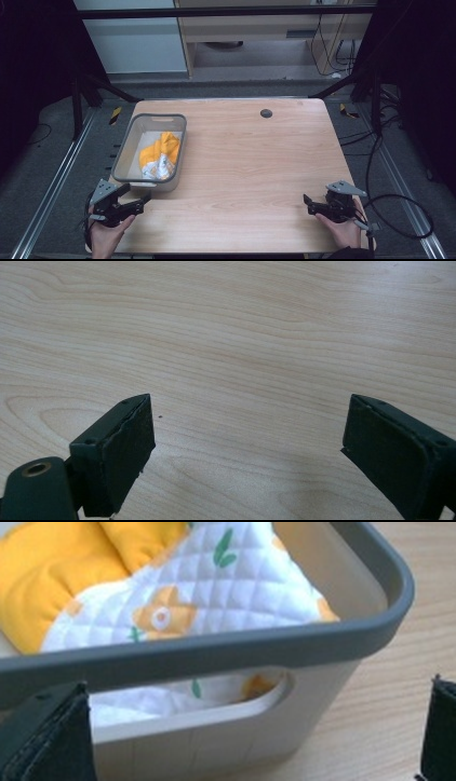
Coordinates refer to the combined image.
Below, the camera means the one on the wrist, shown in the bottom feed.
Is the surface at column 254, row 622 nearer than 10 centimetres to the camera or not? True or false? false
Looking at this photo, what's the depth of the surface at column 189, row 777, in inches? 7.5 inches
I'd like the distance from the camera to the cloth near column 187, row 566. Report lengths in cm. 18.8 centimetres
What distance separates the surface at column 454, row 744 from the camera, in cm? 8.8 centimetres
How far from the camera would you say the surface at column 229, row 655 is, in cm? 12.6 centimetres
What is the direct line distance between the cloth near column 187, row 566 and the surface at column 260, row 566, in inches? 1.5 inches
